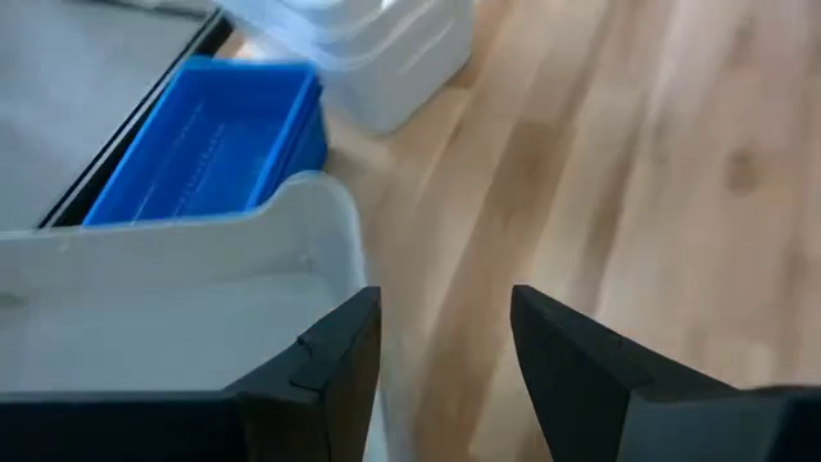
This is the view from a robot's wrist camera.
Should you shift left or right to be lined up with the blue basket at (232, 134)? left
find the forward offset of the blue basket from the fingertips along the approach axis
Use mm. 264
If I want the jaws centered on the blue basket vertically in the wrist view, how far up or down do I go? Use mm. up: 16
